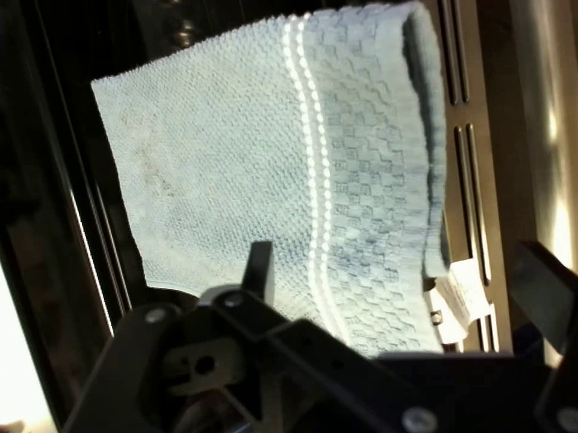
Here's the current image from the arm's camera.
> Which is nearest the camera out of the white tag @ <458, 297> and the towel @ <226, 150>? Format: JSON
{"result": "white tag"}
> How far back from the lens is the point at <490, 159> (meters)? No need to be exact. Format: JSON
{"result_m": 0.28}
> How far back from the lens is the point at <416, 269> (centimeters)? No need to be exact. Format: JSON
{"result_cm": 19}
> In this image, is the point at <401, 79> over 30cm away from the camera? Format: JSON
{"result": false}
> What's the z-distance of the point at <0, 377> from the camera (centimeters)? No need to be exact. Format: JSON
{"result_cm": 57}
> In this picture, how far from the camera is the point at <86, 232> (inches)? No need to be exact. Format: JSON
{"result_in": 25}
